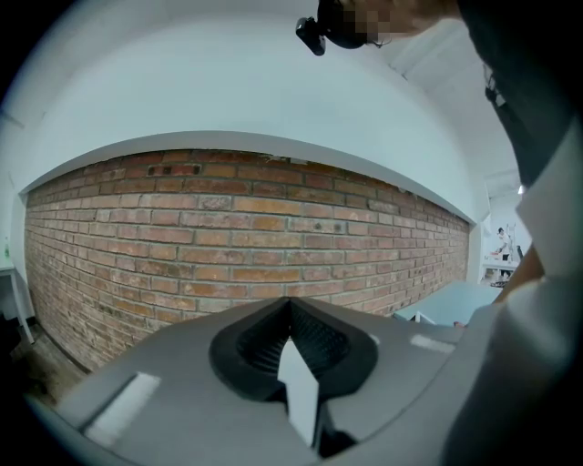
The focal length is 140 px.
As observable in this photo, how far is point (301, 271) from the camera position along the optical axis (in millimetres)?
477

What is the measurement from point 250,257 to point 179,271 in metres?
0.247

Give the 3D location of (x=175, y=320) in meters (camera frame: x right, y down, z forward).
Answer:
(-0.414, 0.320, 0.354)

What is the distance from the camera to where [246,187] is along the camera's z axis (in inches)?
17.36

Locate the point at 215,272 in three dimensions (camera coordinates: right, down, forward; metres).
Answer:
(-0.245, 0.133, 0.406)

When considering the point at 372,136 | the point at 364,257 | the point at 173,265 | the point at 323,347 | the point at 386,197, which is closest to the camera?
the point at 323,347

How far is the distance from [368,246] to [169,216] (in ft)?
2.546

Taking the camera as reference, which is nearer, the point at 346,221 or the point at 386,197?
the point at 346,221

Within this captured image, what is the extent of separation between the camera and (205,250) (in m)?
0.401

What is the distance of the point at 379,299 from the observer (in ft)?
1.857

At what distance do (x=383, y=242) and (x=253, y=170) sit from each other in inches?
25.34

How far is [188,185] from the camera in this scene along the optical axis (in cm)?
39.2

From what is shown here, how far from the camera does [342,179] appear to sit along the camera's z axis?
1.747 feet

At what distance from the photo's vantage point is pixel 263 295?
439 millimetres

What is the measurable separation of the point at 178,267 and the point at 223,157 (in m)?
0.409

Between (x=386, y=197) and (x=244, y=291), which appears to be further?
(x=386, y=197)

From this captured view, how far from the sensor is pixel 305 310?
83mm

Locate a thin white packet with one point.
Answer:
[300, 397]
